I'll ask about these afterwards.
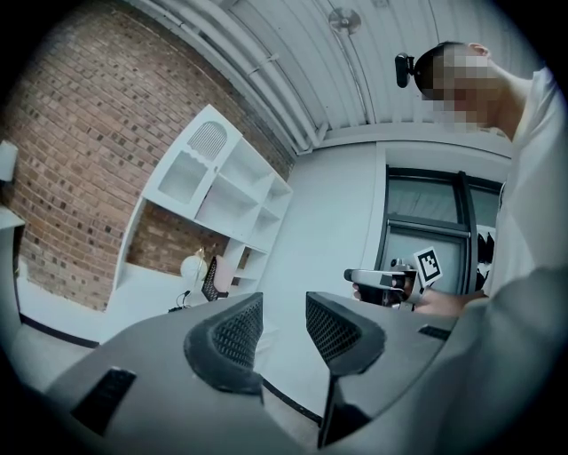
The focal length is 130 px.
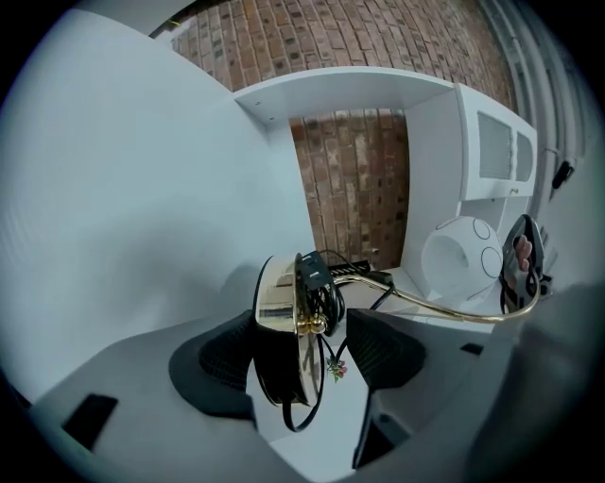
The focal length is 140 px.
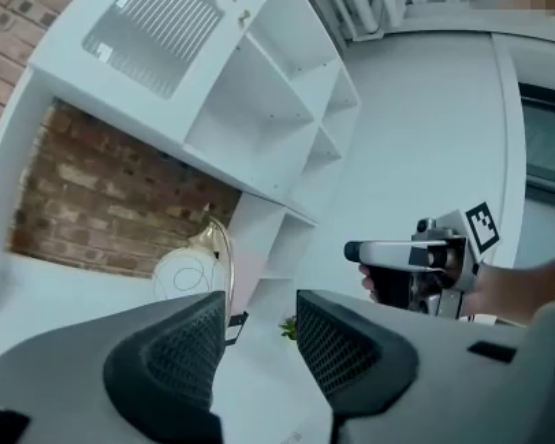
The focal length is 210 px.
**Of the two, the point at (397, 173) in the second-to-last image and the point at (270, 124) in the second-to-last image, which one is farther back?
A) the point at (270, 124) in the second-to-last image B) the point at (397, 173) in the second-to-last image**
B) the point at (397, 173) in the second-to-last image

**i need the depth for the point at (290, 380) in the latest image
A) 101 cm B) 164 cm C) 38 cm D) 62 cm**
D) 62 cm

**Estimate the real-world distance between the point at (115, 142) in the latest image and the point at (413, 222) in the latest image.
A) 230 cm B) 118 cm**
B) 118 cm

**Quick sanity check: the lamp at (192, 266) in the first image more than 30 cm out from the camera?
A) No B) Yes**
B) Yes

